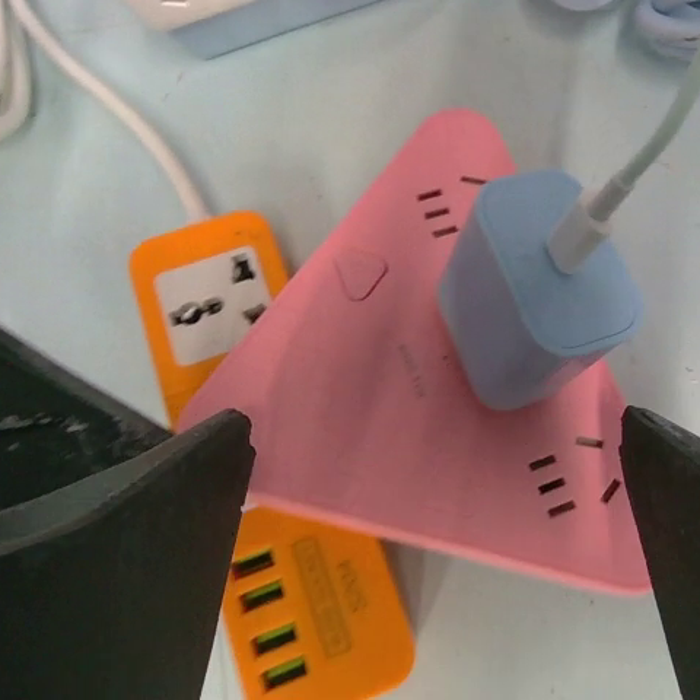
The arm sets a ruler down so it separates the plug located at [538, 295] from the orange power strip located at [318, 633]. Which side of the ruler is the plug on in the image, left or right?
right
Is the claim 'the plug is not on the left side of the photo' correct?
yes
